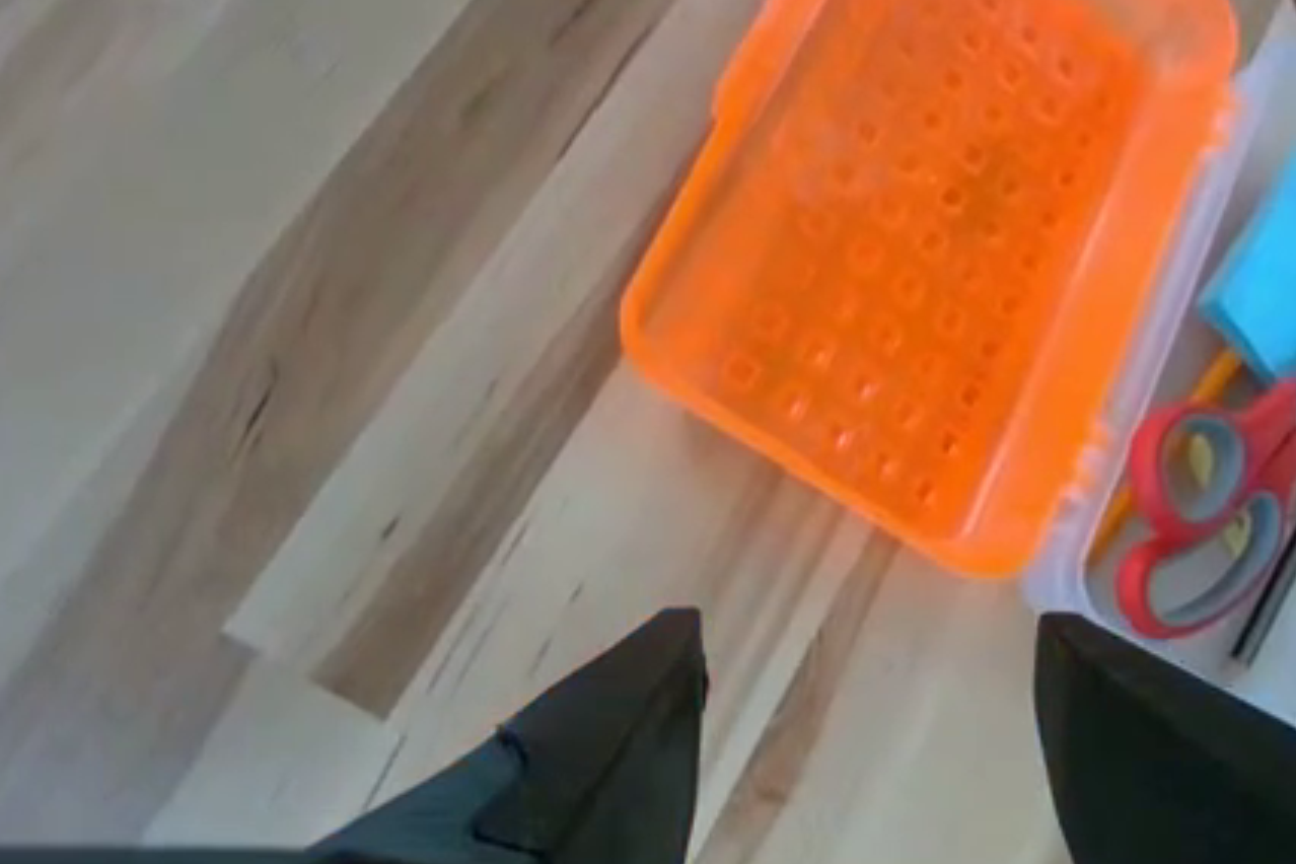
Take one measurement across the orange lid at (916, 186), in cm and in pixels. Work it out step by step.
Actual size ≈ 14.1 cm
Opposite edges: (714, 96), (1148, 290)
Size in pixels = sqrt((1148 - 714)^2 + (290 - 96)^2) = 475 px
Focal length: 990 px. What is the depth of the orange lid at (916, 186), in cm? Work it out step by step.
Depth = focal length * actual size / size in pixels = 990 * 14.1 / 475 = 29.4 cm
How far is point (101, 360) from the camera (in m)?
0.23
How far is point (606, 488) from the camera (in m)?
0.27
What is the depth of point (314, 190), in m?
0.25
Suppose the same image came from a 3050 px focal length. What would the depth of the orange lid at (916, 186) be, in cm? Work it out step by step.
Depth = focal length * actual size / size in pixels = 3050 * 14.1 / 475 = 90.5 cm
